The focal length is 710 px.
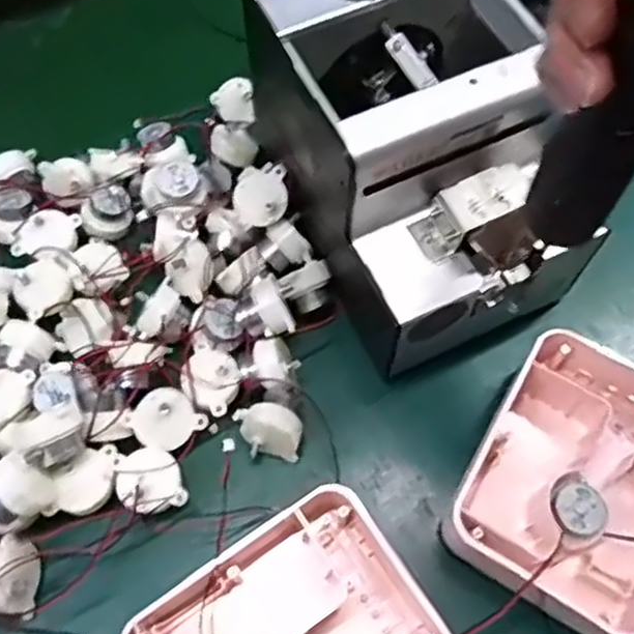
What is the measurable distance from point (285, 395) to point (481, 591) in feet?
0.46

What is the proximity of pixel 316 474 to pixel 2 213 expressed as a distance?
248 mm

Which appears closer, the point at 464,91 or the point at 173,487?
the point at 464,91

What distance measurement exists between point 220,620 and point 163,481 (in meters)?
0.07

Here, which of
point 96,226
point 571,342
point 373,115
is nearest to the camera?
point 373,115

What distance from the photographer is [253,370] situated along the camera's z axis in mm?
391

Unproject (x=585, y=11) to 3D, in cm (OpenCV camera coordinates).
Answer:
(8.2, -9.3, 21.3)

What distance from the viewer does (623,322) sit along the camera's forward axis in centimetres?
43.7

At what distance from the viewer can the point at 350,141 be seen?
311 mm

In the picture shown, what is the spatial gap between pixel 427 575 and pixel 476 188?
200 mm

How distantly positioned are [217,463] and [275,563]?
6.2 centimetres

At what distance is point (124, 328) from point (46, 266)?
0.209ft

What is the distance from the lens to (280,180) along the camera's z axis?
0.41 metres

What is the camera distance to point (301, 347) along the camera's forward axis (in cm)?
42.7

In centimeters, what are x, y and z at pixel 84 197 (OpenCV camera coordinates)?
(-14.6, -7.5, 43.5)

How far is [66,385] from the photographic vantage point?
1.262 ft

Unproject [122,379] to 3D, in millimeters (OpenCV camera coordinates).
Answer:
(-108, 34, 393)

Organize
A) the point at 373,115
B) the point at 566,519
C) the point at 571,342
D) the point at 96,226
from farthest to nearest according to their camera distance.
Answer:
the point at 96,226 > the point at 571,342 > the point at 566,519 > the point at 373,115

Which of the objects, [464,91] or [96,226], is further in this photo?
[96,226]

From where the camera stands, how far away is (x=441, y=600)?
1.218 feet

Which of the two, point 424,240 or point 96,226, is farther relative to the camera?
point 96,226

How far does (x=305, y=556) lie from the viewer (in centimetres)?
37.4

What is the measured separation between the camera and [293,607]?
36.3 cm
